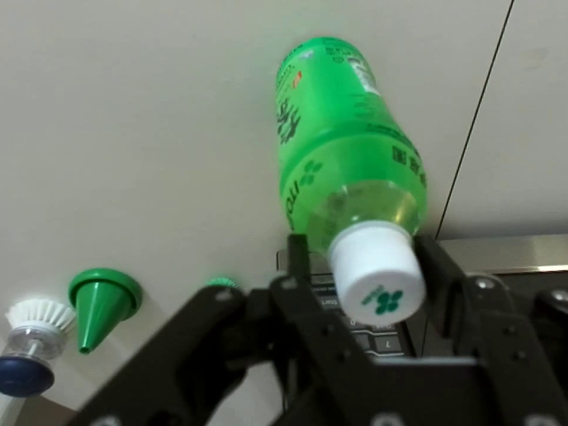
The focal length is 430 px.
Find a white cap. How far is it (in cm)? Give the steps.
Position in the image: (375, 268)
Endpoints: (361, 223), (391, 323)
Size in pixels = √((391 - 361)² + (323 - 223)²) = 104 px
Real size ≈ 3.7 cm
Depth = focal length × real size / size in pixels = 430 × 3.7 / 104 = 15.3 cm
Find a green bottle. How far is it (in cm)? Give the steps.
Position in the image: (351, 169)
Endpoints: (279, 184), (425, 178)
Size in pixels = √((425 - 279)² + (184 - 178)²) = 146 px
Real size ≈ 6.1 cm
Depth = focal length × real size / size in pixels = 430 × 6.1 / 146 = 18.0 cm
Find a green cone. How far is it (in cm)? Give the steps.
Position in the image: (105, 290)
Endpoints: (74, 278), (115, 325)
Size in pixels = √((115 - 74)² + (325 - 278)²) = 62 px
Real size ≈ 5.9 cm
Depth = focal length × real size / size in pixels = 430 × 5.9 / 62 = 40.9 cm
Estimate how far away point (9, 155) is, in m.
0.34
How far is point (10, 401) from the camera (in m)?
0.49
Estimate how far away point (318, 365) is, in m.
0.09
